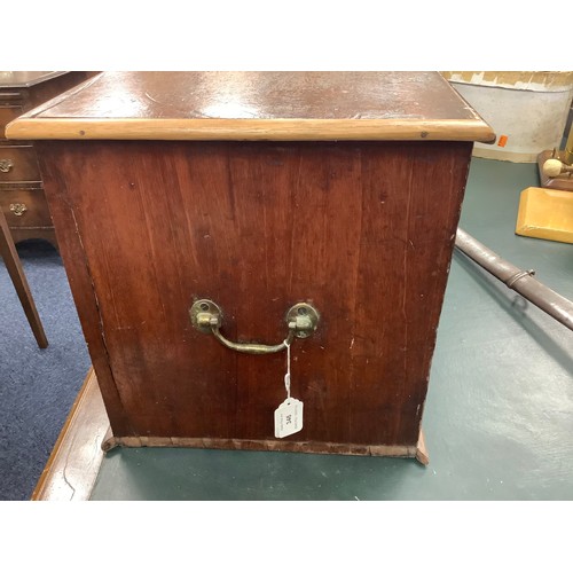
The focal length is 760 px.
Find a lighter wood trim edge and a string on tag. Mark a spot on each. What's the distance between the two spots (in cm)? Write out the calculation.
Lighter wood trim edge: pixel (253, 130), depth ≈ 56.2 cm
String on tag: pixel (288, 370), depth ≈ 68.4 cm
Difference across the image ≈ 19.3 cm
Depth difference = 68.4 − 56.2 = 12.2 cm
Total distance = √(difference across the image² + depth difference²) = √(19.3² + 12.2²) = 22.8 cm
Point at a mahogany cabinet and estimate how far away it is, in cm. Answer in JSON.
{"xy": [259, 248], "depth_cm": 62.5}
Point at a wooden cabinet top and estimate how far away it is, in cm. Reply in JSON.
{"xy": [258, 109], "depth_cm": 59.3}
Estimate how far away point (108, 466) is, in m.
0.731
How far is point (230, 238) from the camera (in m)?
0.621
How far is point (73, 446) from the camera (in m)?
0.758
